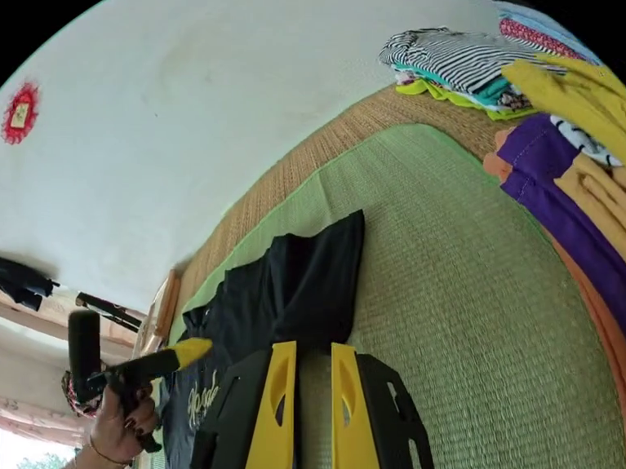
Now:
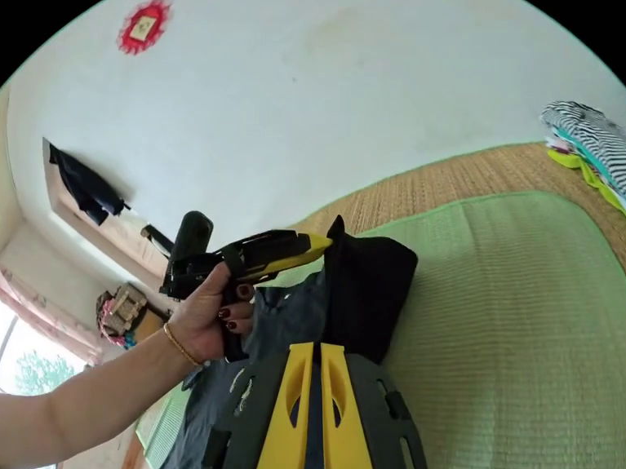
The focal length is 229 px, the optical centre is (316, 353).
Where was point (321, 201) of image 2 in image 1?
[218, 217]
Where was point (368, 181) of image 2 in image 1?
[250, 182]
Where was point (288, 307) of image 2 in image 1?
[209, 321]
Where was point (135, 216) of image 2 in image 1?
[65, 290]
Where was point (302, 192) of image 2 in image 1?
[198, 215]
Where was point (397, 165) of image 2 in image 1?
[269, 159]
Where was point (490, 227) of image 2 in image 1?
[341, 182]
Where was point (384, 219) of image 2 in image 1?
[264, 212]
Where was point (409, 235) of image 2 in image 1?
[282, 218]
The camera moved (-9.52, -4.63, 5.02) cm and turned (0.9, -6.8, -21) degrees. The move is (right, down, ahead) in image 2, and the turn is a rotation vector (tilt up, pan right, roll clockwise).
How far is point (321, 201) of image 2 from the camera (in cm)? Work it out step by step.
In image 1: (218, 217)
Lens distortion: too large to triangulate
Depth ≈ 73.6 cm
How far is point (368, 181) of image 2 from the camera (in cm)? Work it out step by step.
In image 1: (250, 182)
Lens distortion: too large to triangulate
Depth ≈ 60.9 cm
